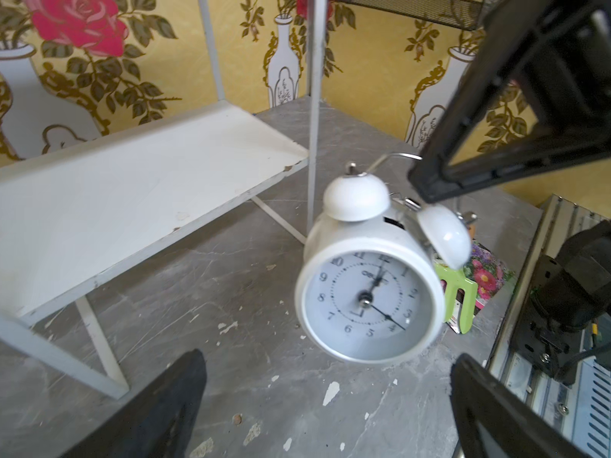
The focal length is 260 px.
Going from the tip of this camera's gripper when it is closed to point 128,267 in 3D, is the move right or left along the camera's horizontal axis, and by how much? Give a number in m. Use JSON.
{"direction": "left", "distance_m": 0.148}

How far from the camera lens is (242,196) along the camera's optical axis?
0.267 m

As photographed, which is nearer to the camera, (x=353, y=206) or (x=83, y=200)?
(x=353, y=206)

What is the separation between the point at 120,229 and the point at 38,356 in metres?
0.098

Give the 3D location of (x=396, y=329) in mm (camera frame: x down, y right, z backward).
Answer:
(52, 51, -140)

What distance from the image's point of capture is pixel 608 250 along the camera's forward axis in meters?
0.251

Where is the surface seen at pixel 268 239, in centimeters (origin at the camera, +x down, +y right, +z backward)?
(1.5, -6.1, -44.0)

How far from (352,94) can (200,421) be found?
826 mm

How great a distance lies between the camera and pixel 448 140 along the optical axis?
103 mm

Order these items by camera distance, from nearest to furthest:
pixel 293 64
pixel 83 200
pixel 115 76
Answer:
1. pixel 83 200
2. pixel 115 76
3. pixel 293 64

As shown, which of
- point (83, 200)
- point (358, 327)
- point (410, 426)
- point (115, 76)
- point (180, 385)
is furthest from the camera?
point (115, 76)

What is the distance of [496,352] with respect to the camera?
0.319 meters

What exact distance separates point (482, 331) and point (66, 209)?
1.612 ft

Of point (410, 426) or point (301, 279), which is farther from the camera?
point (410, 426)

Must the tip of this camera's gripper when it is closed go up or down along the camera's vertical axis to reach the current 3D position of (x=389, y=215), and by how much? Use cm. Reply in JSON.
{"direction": "up", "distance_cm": 5.4}

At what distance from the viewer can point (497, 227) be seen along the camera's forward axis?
1.542 ft

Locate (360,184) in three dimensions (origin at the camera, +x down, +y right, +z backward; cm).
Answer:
(-2.0, 2.7, -12.0)

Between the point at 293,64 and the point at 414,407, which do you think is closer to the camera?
the point at 414,407

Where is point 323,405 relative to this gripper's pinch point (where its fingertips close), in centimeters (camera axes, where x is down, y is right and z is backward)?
(13.5, 1.4, -19.2)

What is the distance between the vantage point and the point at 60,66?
0.458 m

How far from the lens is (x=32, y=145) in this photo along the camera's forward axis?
0.485 meters

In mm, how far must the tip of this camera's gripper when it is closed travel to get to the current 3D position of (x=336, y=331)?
55

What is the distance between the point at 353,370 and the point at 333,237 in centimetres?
24.9

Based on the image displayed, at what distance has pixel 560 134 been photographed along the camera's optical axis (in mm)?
90

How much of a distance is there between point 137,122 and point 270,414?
602 mm

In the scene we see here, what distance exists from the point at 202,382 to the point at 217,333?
0.258 m

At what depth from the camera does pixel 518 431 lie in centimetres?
6.1
